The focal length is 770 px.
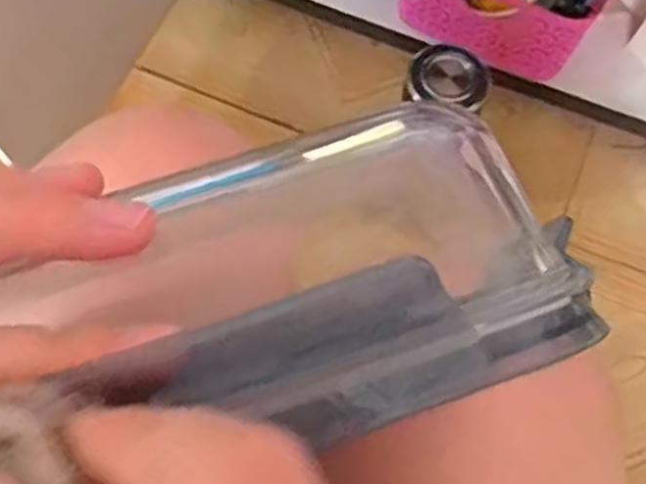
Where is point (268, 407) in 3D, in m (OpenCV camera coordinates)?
(-0.010, 0.030, 0.139)

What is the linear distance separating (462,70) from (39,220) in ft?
1.591

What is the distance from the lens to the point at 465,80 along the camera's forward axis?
0.582 metres

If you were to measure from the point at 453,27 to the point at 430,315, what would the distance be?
0.594m

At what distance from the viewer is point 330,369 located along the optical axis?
0.466 ft

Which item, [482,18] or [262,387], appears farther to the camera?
[482,18]

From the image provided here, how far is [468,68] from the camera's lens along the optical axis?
0.585 m

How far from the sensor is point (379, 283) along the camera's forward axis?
14.2 centimetres

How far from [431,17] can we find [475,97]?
0.143m

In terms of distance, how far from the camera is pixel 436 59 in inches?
23.12

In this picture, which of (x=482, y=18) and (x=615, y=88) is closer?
(x=482, y=18)

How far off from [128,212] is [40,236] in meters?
0.016

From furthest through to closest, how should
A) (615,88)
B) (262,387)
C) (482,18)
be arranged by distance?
(615,88) > (482,18) > (262,387)

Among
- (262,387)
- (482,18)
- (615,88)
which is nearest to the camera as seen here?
(262,387)

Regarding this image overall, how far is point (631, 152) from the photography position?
0.774 m

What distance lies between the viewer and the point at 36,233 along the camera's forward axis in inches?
5.50

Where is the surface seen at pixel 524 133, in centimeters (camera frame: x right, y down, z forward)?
(20.2, -10.8, 78.0)

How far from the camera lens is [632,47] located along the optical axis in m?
0.721

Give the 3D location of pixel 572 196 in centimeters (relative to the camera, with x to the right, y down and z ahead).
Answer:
(24.5, -4.4, 76.3)

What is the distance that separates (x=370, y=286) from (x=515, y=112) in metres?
0.682

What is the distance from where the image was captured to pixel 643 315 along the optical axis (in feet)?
2.385

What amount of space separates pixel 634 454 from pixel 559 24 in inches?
14.97
